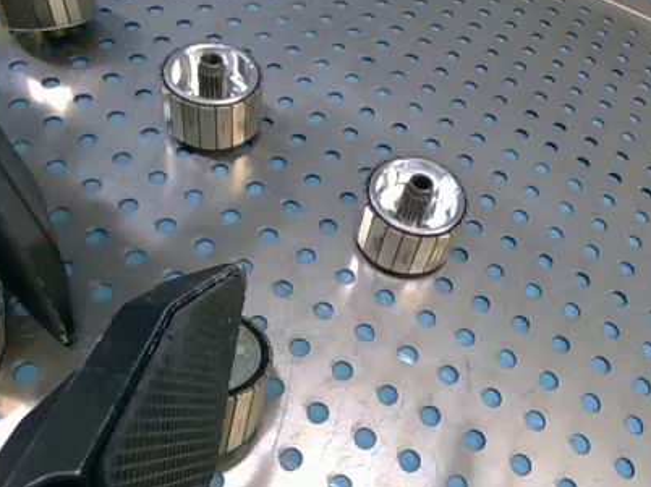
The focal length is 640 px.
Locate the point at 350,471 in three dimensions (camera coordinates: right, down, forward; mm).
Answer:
(7, 63, 179)

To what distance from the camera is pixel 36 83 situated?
0.25 metres

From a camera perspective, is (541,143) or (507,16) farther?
(507,16)

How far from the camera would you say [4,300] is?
0.20 meters

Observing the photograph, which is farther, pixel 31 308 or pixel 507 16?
pixel 507 16

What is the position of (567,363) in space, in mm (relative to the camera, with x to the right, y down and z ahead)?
(81, 40, 207)

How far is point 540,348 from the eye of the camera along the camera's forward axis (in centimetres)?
20.9

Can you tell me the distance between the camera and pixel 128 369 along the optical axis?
69mm

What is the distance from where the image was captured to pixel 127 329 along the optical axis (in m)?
0.08

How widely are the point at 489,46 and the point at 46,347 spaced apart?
0.763 ft

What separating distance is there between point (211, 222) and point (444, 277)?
0.270 feet

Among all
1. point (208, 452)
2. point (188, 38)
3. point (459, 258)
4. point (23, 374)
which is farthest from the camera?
point (188, 38)

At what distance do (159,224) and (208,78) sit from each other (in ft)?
0.18

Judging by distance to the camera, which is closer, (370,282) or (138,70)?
(370,282)

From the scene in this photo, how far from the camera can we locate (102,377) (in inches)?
2.69

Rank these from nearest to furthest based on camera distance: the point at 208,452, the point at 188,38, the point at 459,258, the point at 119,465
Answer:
the point at 119,465, the point at 208,452, the point at 459,258, the point at 188,38

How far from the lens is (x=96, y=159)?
23.0 cm

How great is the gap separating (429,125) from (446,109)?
0.048ft

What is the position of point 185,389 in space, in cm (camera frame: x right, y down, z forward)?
(-1.6, 1.7, 7.8)

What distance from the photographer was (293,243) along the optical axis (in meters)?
0.22

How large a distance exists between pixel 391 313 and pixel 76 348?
0.310 ft

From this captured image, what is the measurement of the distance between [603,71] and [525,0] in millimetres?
64

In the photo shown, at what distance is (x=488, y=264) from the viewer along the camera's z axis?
0.23 metres
